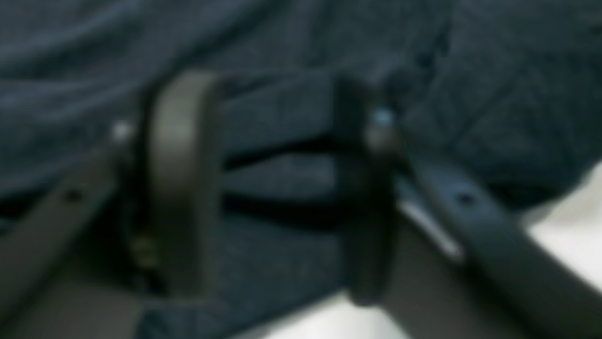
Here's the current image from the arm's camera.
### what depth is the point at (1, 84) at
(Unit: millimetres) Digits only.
185

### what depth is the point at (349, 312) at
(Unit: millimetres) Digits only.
159

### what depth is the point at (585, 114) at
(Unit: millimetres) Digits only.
171

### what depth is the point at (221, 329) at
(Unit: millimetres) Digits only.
155

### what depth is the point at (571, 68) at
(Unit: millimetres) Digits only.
174

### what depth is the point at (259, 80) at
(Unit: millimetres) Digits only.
187

